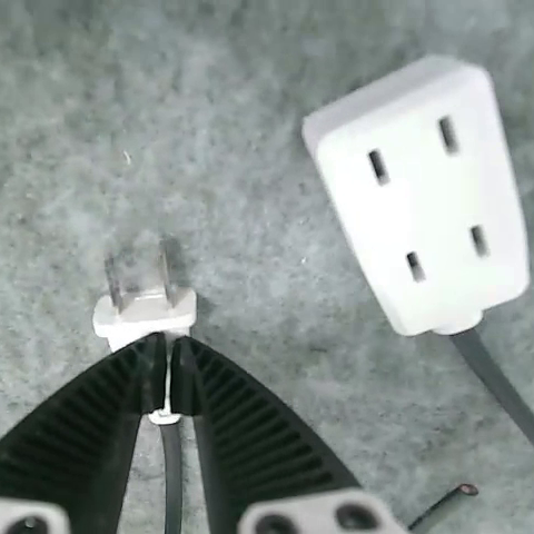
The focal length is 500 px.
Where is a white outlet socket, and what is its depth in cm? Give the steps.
Position in the image: (416, 195)
Edge pixels: (383, 78), (484, 309)
Apparent size = √((484 - 383)² + (309 - 78)²) = 252 px
Physical size ≈ 4.8 cm
Depth = focal length · physical size / apparent size = 500 · 4.8 / 252 = 9.5 cm
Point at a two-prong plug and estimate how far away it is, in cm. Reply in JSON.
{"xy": [144, 304], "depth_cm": 12.1}
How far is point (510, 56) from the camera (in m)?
0.09
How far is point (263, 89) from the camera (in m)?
0.10
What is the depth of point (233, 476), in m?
0.09
